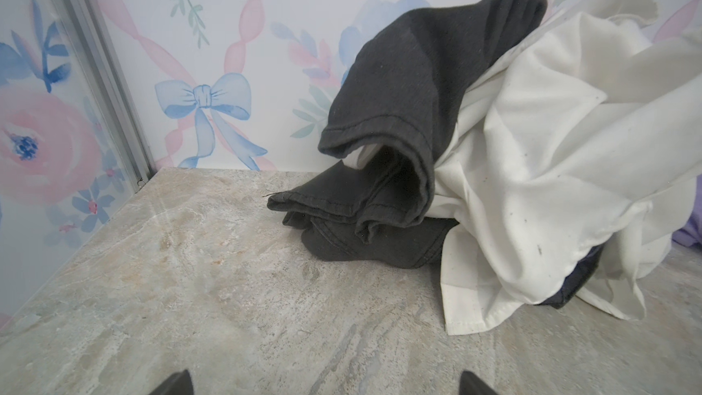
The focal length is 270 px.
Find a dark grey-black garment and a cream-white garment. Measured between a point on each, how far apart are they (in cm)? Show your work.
Dark grey-black garment: pixel (395, 106), depth ≈ 17.0 cm
Cream-white garment: pixel (585, 140), depth ≈ 15.7 cm
Difference in the image plane ≈ 10.8 cm
Depth difference = 17.0 − 15.7 = 1.3 cm
Total distance = √(difference in the image plane² + depth difference²) = √(10.8² + 1.3²) = 10.9 cm
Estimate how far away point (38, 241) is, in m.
0.314
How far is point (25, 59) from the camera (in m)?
0.297
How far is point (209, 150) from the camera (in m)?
0.460
